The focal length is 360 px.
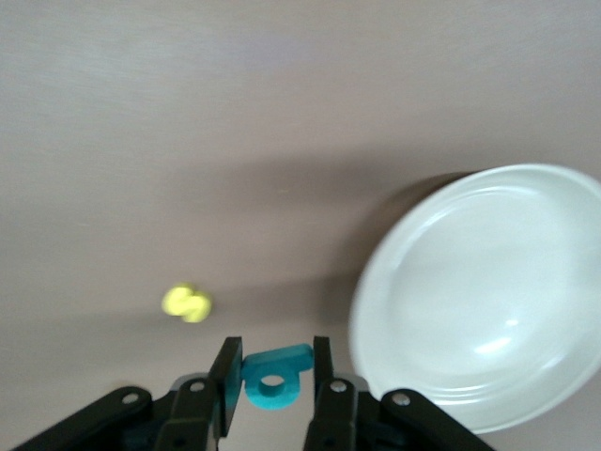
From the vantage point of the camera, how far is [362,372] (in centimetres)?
23.5

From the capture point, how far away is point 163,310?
23.2cm

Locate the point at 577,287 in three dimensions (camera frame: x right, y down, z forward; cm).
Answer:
(20.1, 4.5, 26.4)

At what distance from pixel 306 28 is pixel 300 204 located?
0.323 feet

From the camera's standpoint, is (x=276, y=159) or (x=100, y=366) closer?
(x=276, y=159)

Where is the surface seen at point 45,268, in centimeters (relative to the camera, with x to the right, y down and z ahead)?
(-15.3, 2.5, 21.4)

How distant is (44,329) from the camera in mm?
224

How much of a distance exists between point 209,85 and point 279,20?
0.168 ft

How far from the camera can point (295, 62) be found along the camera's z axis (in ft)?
0.663

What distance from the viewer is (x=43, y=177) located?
20.0 cm

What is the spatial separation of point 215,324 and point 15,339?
0.122 meters

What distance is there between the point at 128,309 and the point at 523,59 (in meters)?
0.289

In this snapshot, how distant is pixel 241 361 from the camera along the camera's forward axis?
15.3cm

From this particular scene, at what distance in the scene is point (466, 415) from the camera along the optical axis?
0.896 ft

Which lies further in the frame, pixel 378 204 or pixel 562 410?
pixel 562 410

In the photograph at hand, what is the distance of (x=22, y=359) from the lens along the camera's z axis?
0.228 meters

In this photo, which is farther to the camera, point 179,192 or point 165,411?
point 179,192

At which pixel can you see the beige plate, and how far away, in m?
(488,291), 0.257 m
